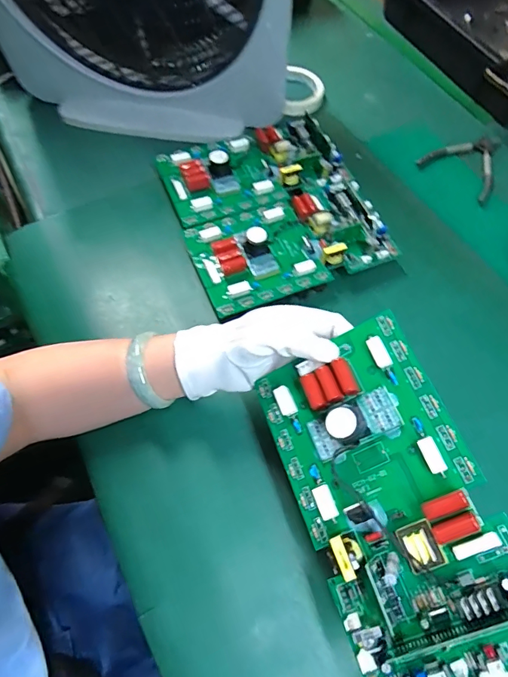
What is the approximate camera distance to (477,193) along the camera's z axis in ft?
1.821

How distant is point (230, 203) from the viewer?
1.665 feet

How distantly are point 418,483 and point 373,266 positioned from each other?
27.5cm

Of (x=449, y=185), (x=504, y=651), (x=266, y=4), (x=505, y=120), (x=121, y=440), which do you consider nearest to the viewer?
(x=504, y=651)

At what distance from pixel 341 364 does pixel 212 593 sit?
0.730 ft

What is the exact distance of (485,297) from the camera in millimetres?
477

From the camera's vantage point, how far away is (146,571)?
365 millimetres

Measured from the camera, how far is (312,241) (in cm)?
47.8

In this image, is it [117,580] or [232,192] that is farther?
[232,192]

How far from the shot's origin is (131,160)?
577 millimetres

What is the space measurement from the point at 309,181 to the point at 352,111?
194 millimetres

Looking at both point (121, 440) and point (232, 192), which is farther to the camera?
point (232, 192)

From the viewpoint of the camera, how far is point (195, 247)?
479mm

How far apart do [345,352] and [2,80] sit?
63.4cm

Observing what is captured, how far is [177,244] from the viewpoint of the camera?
51.4cm

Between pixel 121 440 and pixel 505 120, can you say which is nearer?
pixel 121 440

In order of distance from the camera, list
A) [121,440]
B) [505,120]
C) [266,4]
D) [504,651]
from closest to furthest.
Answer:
[504,651]
[121,440]
[266,4]
[505,120]

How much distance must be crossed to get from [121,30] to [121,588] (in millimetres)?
716

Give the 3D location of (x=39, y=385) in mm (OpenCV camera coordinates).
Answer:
(-182, 40, 370)

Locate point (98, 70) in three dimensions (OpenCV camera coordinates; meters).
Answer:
(-0.198, -0.345, 0.556)

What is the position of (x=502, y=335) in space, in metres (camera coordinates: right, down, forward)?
(0.285, -0.004, 0.459)

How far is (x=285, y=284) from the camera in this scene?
1.511 feet

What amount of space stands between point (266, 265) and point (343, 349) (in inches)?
6.85
